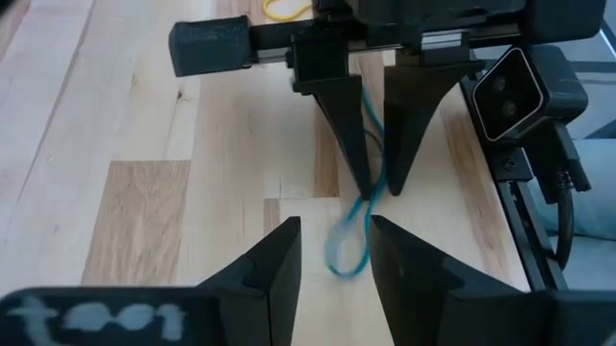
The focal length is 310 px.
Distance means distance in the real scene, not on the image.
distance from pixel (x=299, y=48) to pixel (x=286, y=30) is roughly 13 mm
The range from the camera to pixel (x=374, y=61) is 234 mm.
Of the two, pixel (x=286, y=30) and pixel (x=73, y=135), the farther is pixel (x=73, y=135).
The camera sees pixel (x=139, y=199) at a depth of 173 mm.
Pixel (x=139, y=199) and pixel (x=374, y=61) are 185 mm apart.
